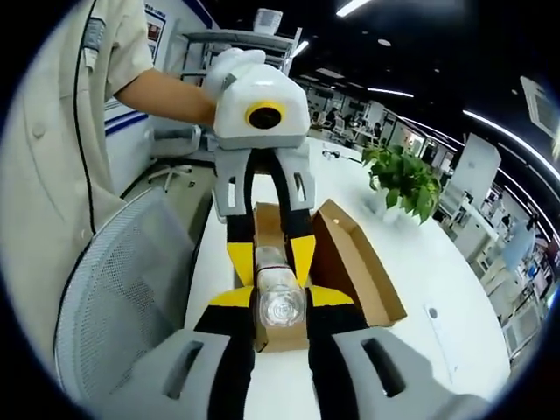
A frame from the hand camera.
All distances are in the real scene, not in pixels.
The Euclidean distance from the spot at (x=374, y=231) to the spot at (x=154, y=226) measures 63.7 centimeters.
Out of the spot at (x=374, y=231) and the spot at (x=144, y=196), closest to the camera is the spot at (x=144, y=196).
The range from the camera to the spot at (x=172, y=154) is 146.4 centimeters.
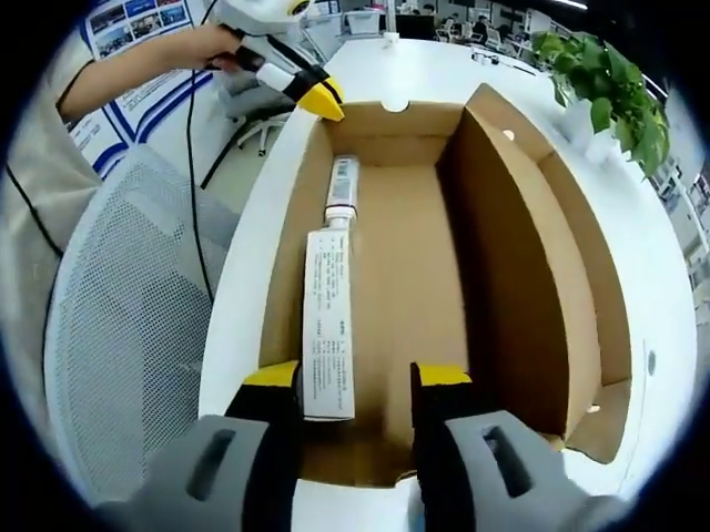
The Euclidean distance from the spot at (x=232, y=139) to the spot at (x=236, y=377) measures 226.6 centimeters.
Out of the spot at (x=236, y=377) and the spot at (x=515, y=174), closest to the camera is the spot at (x=515, y=174).
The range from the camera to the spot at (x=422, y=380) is 8.9 centimeters.
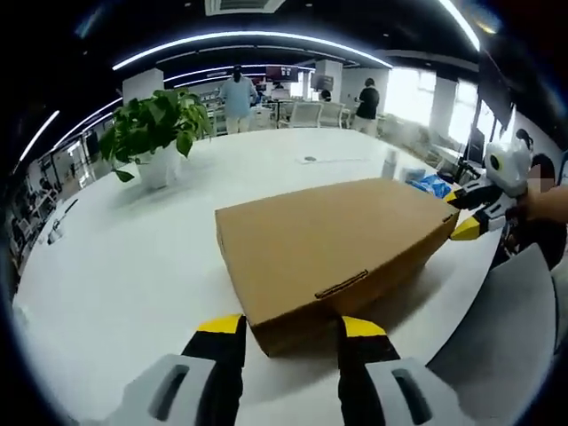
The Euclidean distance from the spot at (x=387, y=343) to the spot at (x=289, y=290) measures 6.1 centimeters.
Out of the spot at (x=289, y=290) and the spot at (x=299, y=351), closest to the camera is the spot at (x=289, y=290).
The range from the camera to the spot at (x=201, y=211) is 36.0 centimeters.
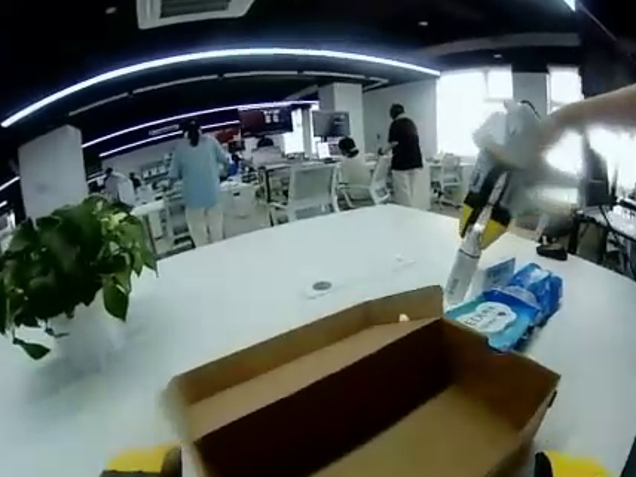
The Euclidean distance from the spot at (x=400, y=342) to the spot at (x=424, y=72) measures 568.4 centimeters.
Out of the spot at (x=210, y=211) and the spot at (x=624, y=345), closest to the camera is the spot at (x=624, y=345).
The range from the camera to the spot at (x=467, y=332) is 29.0 centimeters.
